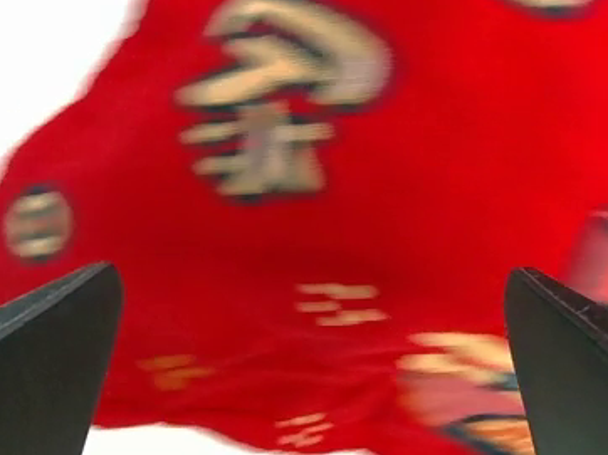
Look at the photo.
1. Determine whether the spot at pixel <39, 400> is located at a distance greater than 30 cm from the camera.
nope
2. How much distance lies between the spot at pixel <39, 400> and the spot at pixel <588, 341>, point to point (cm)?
roughly 9.1 cm
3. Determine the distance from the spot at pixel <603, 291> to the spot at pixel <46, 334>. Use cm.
It comes to 20.0 cm.
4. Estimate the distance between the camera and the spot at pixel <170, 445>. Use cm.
36.4 cm from the camera.
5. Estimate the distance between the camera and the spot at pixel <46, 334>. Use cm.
11.6 cm, roughly.
